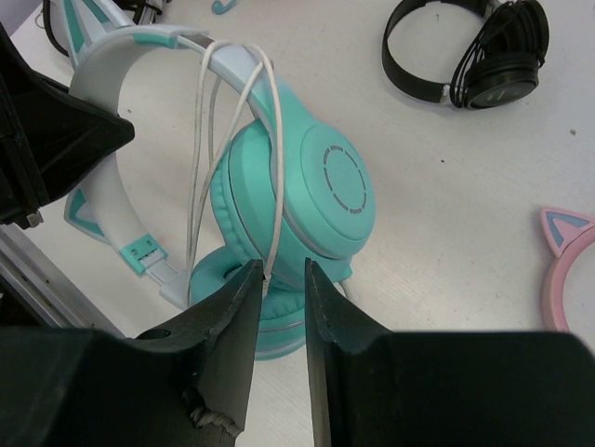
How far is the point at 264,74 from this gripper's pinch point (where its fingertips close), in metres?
0.086

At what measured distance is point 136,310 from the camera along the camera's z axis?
1.371ft

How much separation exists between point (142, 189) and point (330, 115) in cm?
24.8

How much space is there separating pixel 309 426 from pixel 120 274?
0.896 feet

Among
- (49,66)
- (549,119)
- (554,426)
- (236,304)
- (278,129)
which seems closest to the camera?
(554,426)

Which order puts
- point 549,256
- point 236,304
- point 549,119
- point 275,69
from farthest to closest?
point 275,69, point 549,119, point 549,256, point 236,304

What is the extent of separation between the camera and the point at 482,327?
1.184 ft

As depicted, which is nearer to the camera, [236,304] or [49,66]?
[236,304]

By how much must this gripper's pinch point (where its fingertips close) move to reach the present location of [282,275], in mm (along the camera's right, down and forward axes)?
(-1, 5, 20)

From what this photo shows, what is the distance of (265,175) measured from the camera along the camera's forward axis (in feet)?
0.520

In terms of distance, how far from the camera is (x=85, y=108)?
0.203m

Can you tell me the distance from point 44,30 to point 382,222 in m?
0.561

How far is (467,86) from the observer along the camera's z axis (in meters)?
0.370

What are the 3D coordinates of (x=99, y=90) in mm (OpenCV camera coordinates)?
(-116, -80, 210)

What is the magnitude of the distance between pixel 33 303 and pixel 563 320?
0.579m

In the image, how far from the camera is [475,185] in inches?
15.41

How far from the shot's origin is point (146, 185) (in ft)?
1.478

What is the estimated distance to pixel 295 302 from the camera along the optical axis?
19.1 cm

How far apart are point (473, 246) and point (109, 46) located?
1.177 ft

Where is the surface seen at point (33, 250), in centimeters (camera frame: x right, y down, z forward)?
(-34.0, 2.7, 46.2)

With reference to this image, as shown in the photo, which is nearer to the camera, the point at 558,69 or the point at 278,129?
the point at 278,129

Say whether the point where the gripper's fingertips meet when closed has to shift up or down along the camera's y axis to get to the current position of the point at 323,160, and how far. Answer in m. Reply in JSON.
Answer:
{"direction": "up", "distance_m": 0.047}

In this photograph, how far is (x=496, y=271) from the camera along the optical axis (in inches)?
14.57

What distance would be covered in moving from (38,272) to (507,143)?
582 mm

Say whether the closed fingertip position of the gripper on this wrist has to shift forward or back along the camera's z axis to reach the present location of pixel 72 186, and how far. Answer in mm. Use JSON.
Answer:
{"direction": "forward", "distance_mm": 66}

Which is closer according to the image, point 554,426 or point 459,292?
point 554,426

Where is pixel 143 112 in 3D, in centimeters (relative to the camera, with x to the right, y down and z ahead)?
(-20.2, -15.3, 47.4)
